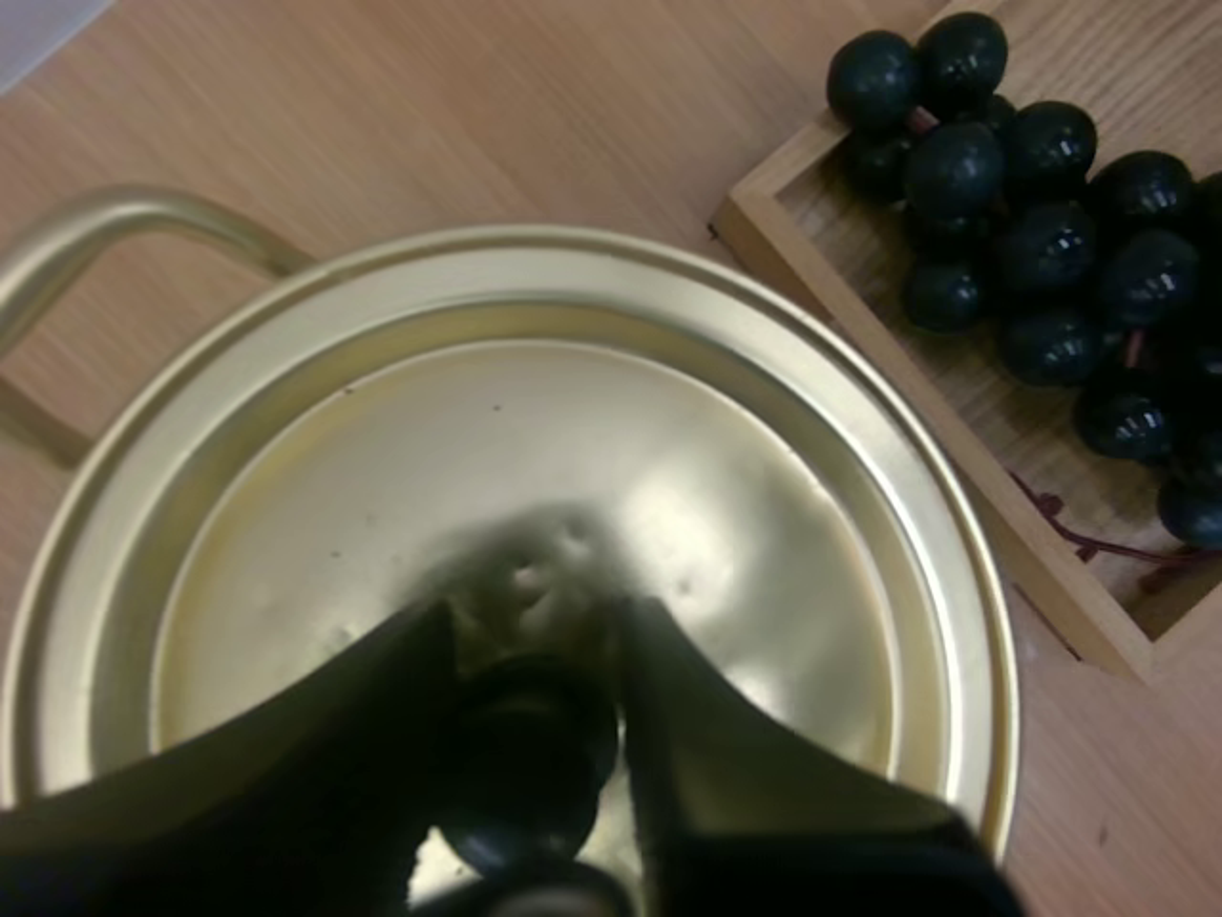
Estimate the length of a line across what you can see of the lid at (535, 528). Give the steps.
Real size ≈ 15.5 cm
Edges: (64, 505), (987, 551)
Apparent size = sqrt((987 - 64)^2 + (551 - 505)^2) = 924 px
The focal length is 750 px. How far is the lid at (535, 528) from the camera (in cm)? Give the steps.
Depth = focal length * real size / apparent size = 750 * 15.5 / 924 = 12.6 cm
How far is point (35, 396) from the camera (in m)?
0.193
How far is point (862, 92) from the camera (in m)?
0.164
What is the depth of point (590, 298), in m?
0.127
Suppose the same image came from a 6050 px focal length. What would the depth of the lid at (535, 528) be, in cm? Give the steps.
Depth = focal length * real size / apparent size = 6050 * 15.5 / 924 = 101.5 cm
